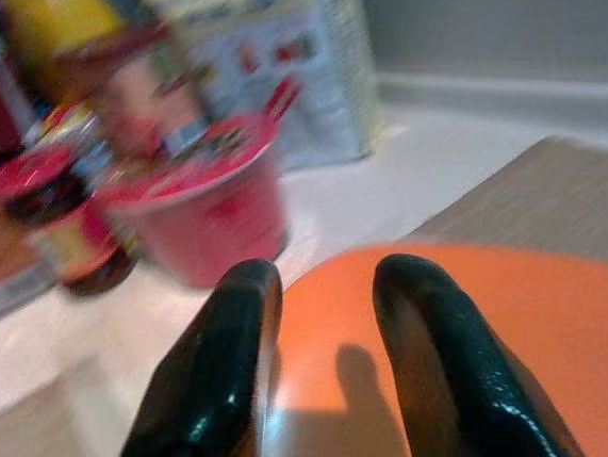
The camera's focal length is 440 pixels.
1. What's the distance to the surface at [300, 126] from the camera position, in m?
0.378 metres
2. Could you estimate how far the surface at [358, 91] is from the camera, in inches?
14.4 inches
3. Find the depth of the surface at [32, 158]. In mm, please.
309 millimetres
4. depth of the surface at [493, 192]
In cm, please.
32.4 centimetres
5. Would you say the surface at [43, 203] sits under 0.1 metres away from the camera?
no
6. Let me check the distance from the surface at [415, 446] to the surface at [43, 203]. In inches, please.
11.8 inches
